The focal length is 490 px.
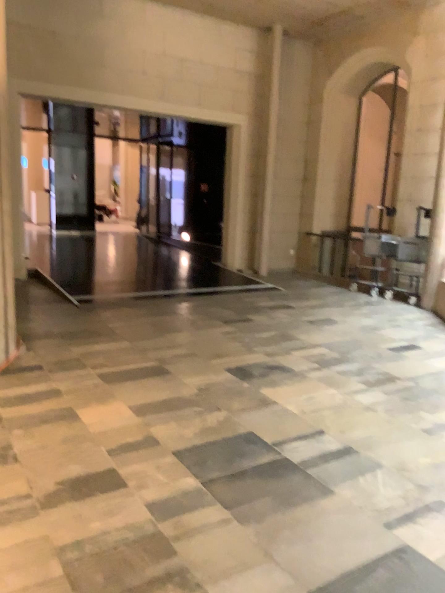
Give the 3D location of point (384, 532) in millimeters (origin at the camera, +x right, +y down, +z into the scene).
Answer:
(754, 1113, 2295)

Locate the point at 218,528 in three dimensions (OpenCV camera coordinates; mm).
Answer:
(-26, 1080, 2270)

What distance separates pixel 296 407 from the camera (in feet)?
12.0

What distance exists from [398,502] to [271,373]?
1914 mm

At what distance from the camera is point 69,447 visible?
2939mm

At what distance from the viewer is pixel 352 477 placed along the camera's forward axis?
2.75m

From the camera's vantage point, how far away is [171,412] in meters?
3.46

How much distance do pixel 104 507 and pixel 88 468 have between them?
1.25ft

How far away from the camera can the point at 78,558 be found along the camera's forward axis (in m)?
2.05

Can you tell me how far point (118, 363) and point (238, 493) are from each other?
2.13 meters

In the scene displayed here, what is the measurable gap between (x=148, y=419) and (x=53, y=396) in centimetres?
82

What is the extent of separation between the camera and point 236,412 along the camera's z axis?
3.52 meters

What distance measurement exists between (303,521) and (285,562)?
1.01 ft

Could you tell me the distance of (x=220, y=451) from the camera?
9.69ft

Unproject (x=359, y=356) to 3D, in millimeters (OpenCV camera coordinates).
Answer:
(1356, 619, 4902)

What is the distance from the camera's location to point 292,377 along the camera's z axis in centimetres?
425

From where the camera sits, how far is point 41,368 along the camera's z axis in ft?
13.7
